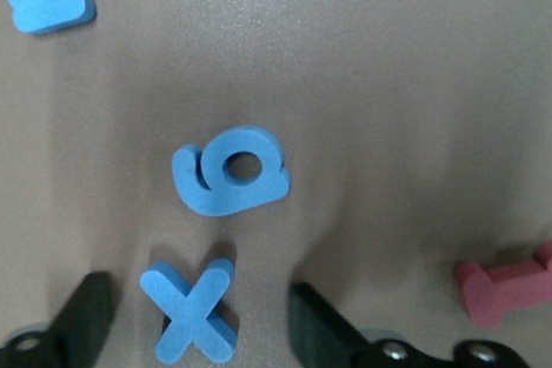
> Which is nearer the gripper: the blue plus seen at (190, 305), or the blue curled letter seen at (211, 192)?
the blue plus
